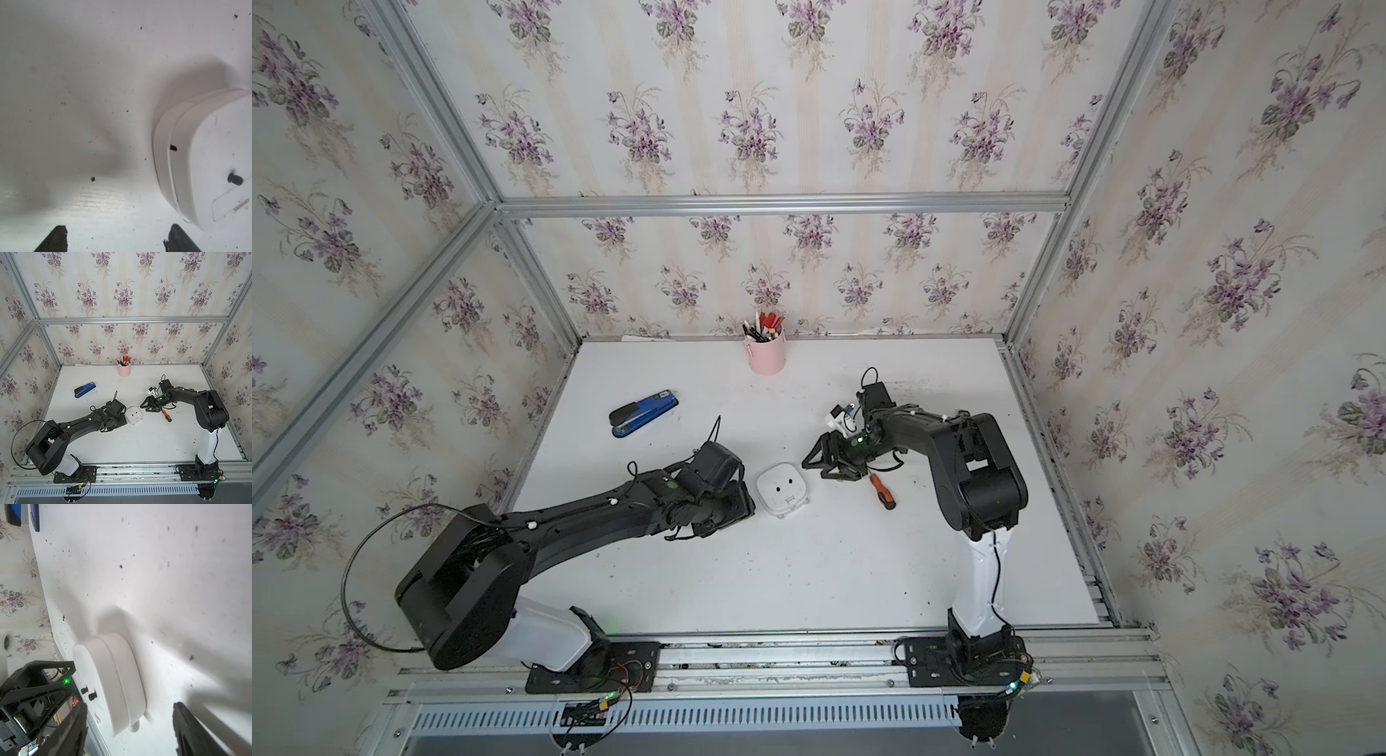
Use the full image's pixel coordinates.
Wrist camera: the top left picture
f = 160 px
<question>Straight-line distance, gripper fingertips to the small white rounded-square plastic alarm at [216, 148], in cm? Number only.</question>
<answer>7.6</answer>
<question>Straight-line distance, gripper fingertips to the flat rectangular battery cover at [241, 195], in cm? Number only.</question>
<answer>9.5</answer>
